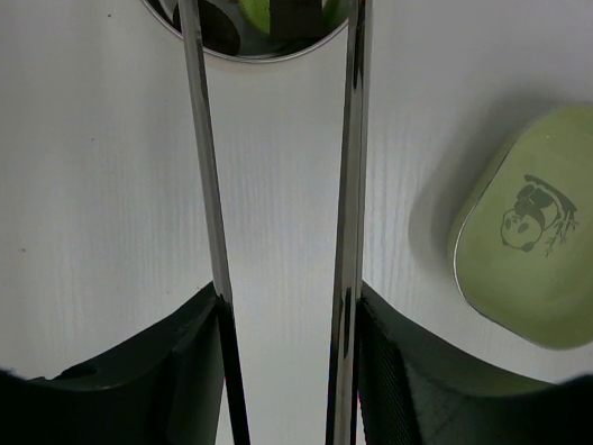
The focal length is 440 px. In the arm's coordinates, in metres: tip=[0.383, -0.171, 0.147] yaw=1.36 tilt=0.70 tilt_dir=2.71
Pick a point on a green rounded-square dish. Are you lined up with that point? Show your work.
Green rounded-square dish: at (548, 233)
Spot straight below the gripper: (251, 223)
Gap right in the picture: about 0.209 m
Gap up in the picture: about -0.012 m
Picture right, in the arm's axes = (cos(yaw), sin(yaw)) = (cos(1.36), sin(1.36)) = (0.209, 0.978)
Picture up, in the arm's axes = (-sin(yaw), cos(yaw)) = (-0.978, 0.209)
Move = gap right * picture right + gap up * picture up = 0.209 * (0.209, 0.978) + (-0.012) * (-0.978, 0.209) = (0.055, 0.202) m
New position = tip + move = (0.383, -0.171) + (0.055, 0.202) = (0.438, 0.031) m
Length of the move = sqrt(0.055^2 + 0.202^2) = 0.209 m
Lined up (within 0.02 m)? 0.209 >= 0.02, so no
